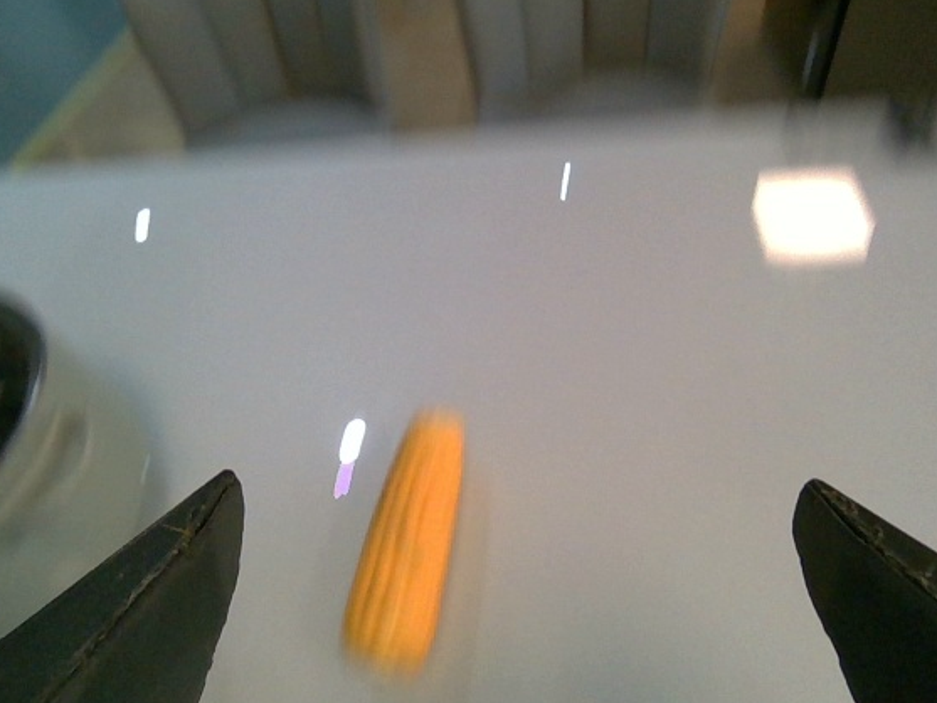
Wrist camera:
### Tell me the actual length of the corn.
(1) 4.4 cm
(2) 8.3 cm
(3) 2.4 cm
(4) 15.5 cm
4

### Is the corn's width bigger than 7.1 cm?
(1) Yes
(2) No
2

